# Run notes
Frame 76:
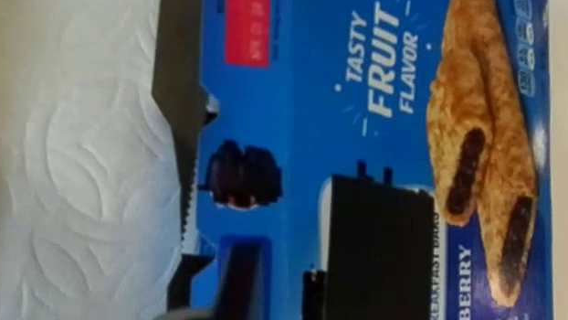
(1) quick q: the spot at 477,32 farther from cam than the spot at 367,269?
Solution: Yes.
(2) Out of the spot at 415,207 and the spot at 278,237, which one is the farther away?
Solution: The spot at 415,207.
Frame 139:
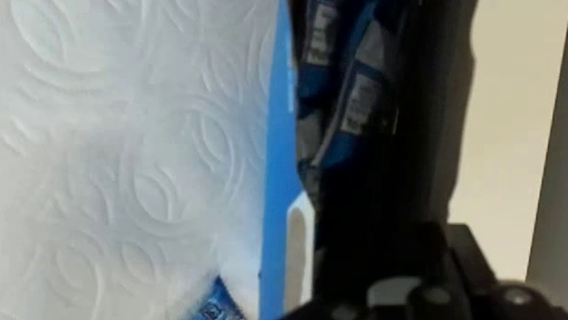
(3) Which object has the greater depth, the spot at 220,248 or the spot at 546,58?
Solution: The spot at 546,58.
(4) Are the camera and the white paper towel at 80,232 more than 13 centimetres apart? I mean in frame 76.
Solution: Yes.
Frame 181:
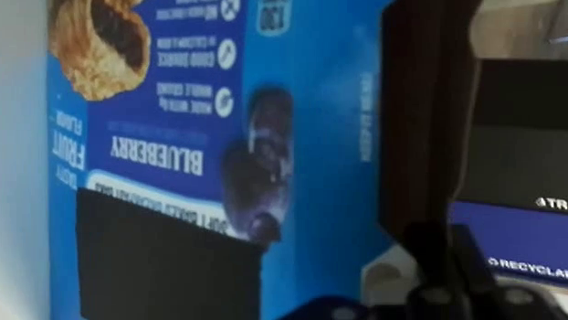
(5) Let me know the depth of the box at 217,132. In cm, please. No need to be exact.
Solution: 18 centimetres.
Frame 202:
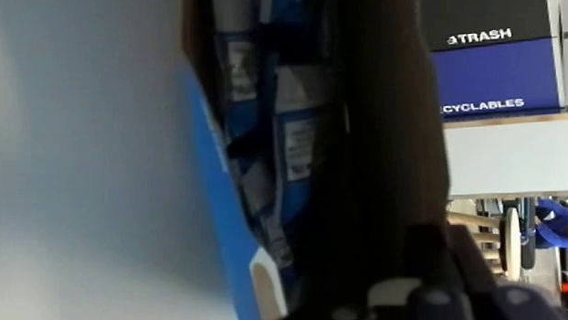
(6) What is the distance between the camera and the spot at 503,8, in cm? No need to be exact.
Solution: 187 centimetres.
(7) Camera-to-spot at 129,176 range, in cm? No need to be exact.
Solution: 23 centimetres.
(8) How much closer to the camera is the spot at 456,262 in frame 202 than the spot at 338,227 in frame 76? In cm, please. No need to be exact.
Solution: 6 centimetres.
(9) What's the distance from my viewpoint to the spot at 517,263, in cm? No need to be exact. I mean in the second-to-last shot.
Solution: 212 centimetres.
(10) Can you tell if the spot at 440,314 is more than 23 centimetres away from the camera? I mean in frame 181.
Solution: No.
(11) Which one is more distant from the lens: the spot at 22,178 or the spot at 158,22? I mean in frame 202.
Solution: The spot at 158,22.
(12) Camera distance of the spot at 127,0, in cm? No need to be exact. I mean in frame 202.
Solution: 24 centimetres.
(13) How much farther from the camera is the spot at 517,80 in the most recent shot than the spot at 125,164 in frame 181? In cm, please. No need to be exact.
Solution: 182 centimetres.
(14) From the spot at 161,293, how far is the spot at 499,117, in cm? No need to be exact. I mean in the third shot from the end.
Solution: 28 centimetres.
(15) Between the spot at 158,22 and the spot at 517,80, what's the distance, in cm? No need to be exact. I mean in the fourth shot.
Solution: 195 centimetres.
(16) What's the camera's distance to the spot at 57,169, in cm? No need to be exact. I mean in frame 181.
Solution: 25 centimetres.
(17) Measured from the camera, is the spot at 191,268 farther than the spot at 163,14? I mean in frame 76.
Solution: No.
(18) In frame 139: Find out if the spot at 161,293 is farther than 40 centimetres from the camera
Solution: No.
